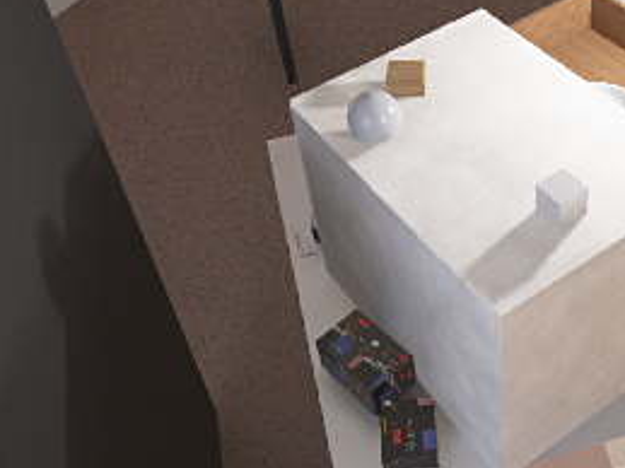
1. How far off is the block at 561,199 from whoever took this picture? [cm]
about 96.5 cm
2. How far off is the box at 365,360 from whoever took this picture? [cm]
about 125.7 cm
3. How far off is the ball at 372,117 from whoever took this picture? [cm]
about 107.9 cm
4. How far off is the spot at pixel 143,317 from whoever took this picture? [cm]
about 165.5 cm
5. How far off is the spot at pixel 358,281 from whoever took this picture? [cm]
about 132.2 cm
